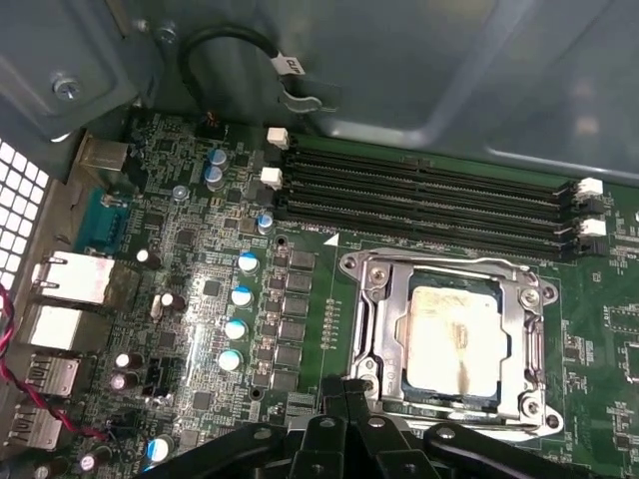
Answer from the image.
Which one is more in the foreground, pixel (x=415, y=42) or pixel (x=500, y=243)?
Answer: Pixel (x=415, y=42).
the depth at pixel (x=372, y=111)? Measure in cm. A rough figure will do.
Answer: About 18 cm.
In this picture, how far from the camera is the cpu cover near (x=384, y=330)? Measure in cm. A rough figure will do.
Answer: About 17 cm.
